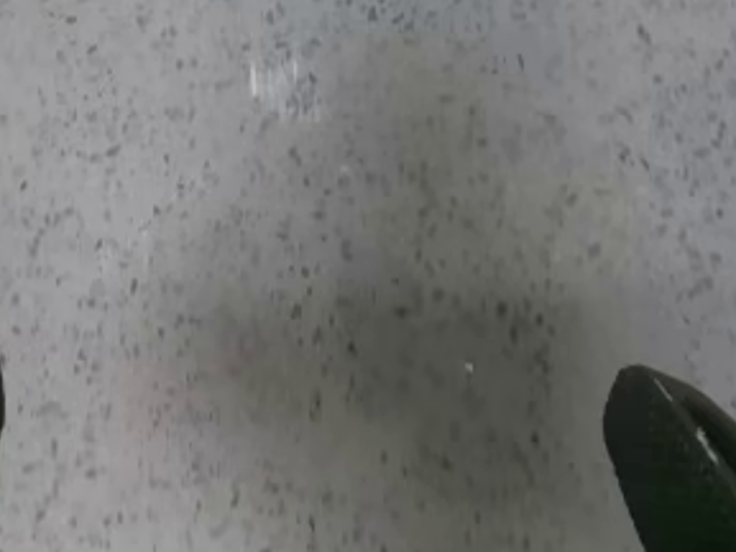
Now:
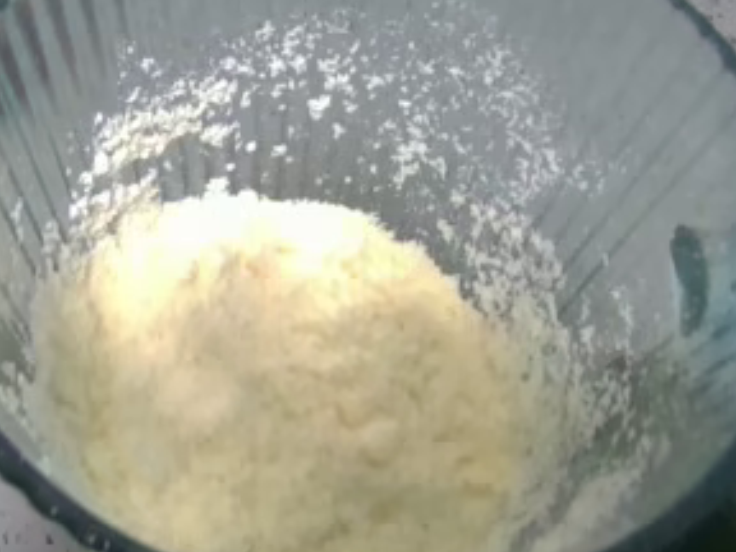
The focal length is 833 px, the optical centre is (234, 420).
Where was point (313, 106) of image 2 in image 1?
out of view
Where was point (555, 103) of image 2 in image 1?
out of view
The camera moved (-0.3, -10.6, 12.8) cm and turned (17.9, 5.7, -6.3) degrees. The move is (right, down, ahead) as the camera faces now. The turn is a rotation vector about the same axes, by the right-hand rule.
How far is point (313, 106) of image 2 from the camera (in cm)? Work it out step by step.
In image 1: out of view, so can't triangulate
Depth ≈ 12.2 cm
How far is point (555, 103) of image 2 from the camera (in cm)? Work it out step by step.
In image 1: out of view, so can't triangulate
Depth ≈ 11.0 cm
